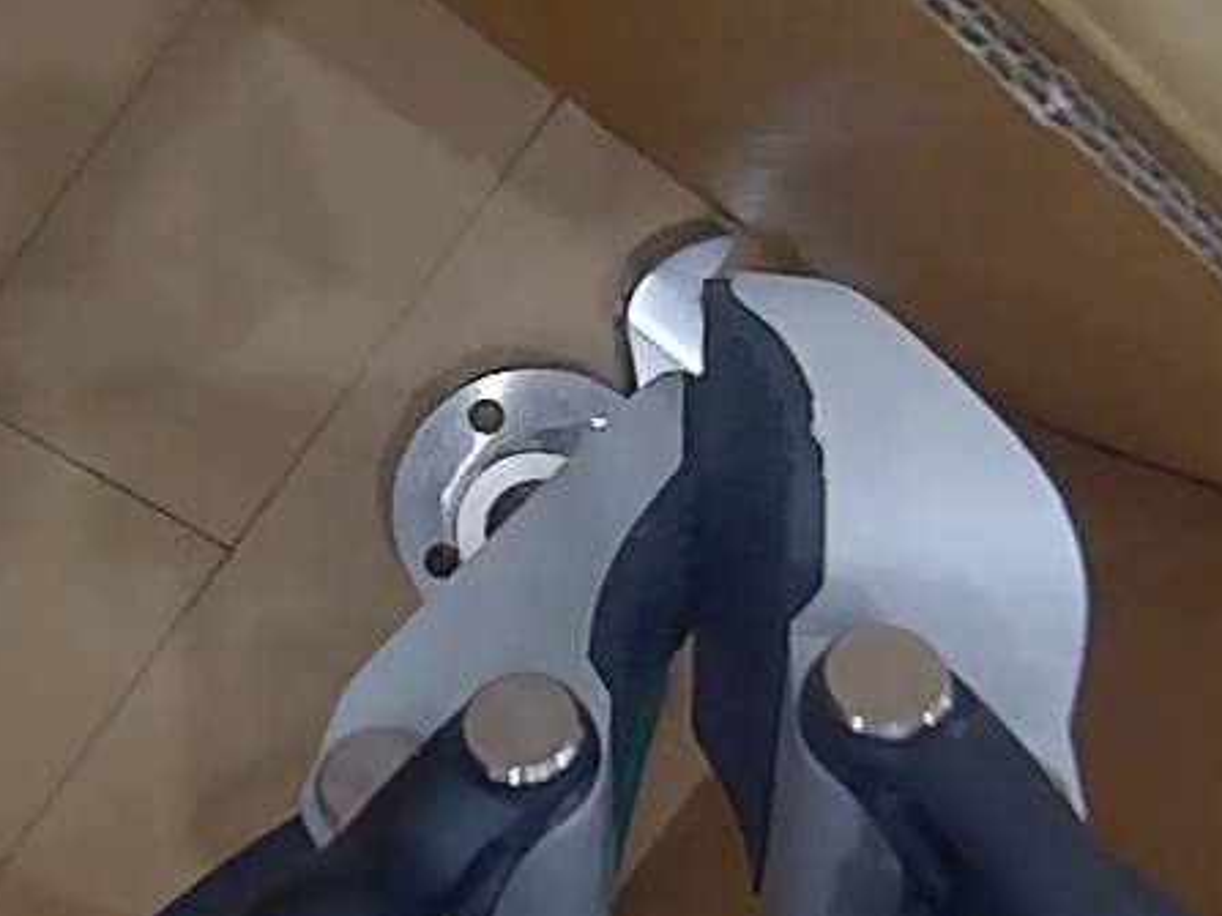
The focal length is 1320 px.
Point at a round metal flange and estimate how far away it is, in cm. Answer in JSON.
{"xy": [493, 436], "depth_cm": 26.0}
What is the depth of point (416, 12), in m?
0.250
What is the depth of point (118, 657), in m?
0.255
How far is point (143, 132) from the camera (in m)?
0.241
